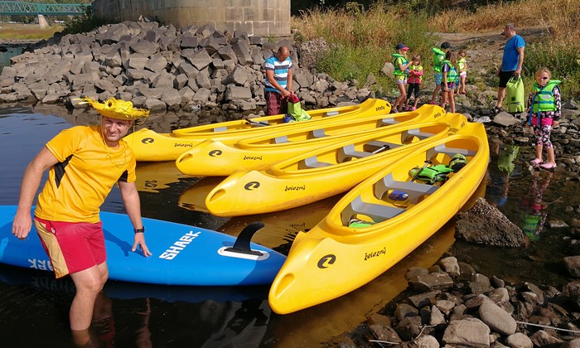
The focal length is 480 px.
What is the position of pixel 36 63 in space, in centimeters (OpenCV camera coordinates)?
(-911, -397, 1720)

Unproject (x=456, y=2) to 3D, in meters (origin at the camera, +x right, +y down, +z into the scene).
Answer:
(8.58, -8.83, 24.75)

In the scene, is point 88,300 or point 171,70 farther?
point 171,70

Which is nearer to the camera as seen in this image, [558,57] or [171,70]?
[558,57]

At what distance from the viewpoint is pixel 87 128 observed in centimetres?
308

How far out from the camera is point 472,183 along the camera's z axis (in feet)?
19.8

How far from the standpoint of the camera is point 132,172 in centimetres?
338

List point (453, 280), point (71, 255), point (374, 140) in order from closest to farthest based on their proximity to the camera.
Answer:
point (71, 255) → point (453, 280) → point (374, 140)

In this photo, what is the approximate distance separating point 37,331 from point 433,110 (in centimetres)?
776

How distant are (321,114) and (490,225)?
17.6ft

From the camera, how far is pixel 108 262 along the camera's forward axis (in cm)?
422

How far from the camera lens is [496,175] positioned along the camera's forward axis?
7.65 m

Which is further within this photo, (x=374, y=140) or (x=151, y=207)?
(x=374, y=140)

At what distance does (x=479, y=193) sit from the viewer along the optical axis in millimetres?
6895

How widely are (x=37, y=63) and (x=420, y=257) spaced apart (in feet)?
55.0

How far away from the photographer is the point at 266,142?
794 centimetres

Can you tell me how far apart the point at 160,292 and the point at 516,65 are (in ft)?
29.2

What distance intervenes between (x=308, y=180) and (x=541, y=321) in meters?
3.16

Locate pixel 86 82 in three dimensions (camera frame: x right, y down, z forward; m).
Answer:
(-6.27, -2.82, 14.77)

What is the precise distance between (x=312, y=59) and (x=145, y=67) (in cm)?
545

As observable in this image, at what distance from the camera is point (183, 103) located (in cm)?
1383

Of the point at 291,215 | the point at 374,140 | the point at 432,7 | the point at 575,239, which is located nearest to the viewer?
the point at 575,239

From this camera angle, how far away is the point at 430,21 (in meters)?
21.1
